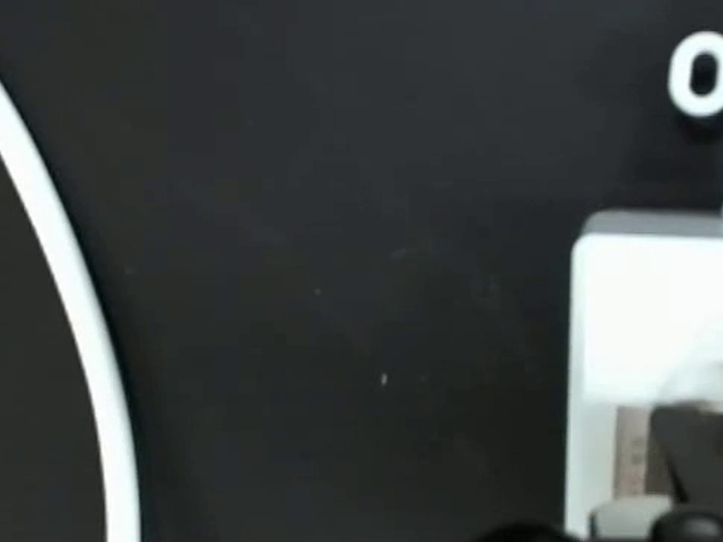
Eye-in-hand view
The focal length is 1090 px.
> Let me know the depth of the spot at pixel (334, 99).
approx. 8.4 inches
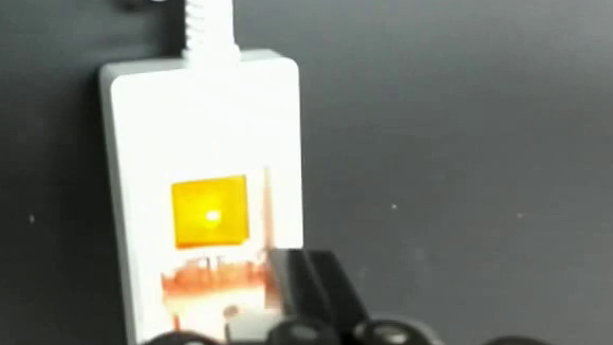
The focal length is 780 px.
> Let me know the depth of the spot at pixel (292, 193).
approx. 9.0 inches
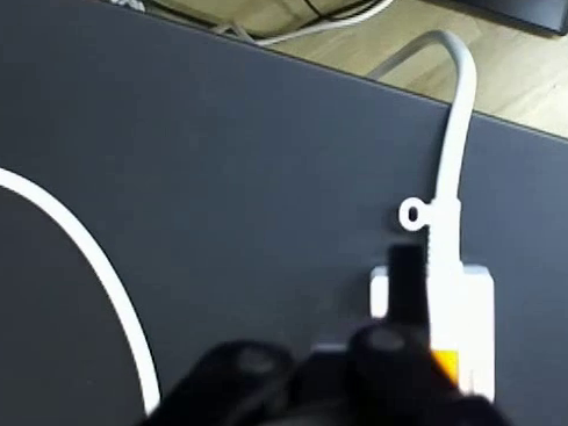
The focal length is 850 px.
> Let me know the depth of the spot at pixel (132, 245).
approx. 15.3 inches
